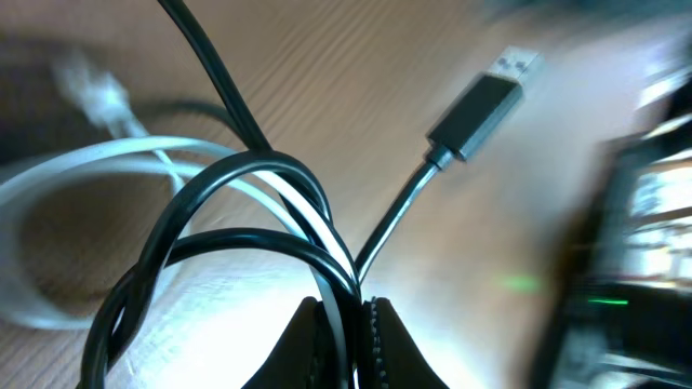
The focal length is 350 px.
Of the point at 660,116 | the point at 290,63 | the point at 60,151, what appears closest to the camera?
the point at 60,151

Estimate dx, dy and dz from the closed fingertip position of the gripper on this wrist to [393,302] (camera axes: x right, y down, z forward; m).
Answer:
(0.027, 0.029, 0.111)

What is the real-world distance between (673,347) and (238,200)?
1.071ft

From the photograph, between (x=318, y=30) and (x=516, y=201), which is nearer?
(x=318, y=30)

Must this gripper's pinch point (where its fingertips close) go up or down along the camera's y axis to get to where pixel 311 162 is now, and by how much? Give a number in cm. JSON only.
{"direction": "up", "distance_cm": 5.0}

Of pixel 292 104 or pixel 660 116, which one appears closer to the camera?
pixel 292 104

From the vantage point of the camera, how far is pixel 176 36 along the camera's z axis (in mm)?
145

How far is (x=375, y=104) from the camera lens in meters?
0.20

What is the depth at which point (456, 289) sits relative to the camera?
23.6 centimetres

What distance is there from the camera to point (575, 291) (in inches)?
12.49

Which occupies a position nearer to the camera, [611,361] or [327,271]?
[327,271]

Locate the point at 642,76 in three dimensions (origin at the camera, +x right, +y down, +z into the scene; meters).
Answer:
(0.349, -0.141, 0.413)

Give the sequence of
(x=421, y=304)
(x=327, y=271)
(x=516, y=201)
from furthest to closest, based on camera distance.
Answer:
(x=516, y=201), (x=421, y=304), (x=327, y=271)

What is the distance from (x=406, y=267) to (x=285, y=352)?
15.5cm

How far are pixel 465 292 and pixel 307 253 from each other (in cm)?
18.9

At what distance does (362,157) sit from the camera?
7.70 inches

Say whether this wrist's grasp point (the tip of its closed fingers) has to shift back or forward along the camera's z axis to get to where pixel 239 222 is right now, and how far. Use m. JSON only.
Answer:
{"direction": "forward", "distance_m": 0.066}

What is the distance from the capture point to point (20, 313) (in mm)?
119

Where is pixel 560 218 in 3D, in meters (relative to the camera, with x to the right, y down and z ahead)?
(0.189, 0.021, 0.310)

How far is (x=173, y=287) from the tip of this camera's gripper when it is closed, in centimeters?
8.6

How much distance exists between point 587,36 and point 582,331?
0.28 metres

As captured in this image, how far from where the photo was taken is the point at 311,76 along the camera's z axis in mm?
179

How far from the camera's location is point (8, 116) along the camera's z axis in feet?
0.39

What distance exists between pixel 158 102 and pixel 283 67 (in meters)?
0.06

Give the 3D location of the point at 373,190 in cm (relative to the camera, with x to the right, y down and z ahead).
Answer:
(1.4, -0.2, 19.9)

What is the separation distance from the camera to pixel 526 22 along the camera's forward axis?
0.927ft

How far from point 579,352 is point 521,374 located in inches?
2.12
